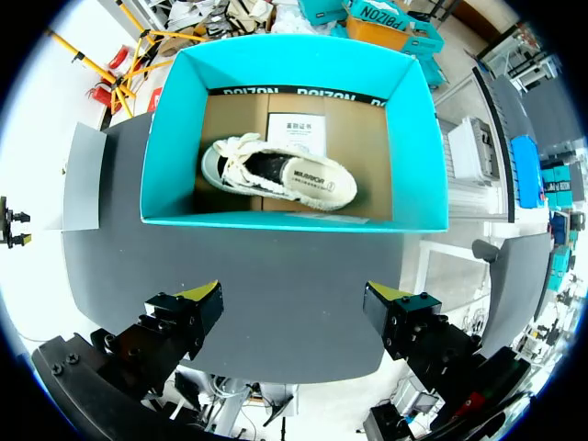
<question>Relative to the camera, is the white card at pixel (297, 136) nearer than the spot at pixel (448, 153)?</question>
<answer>yes</answer>
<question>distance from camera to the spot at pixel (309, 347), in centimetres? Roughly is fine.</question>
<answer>35 centimetres</answer>
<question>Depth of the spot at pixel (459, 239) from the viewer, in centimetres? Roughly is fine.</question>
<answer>50 centimetres</answer>
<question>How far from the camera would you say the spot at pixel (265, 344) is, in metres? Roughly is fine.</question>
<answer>0.35 metres</answer>
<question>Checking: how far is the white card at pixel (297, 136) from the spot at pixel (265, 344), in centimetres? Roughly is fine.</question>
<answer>43 centimetres</answer>
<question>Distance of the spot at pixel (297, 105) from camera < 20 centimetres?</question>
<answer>no</answer>
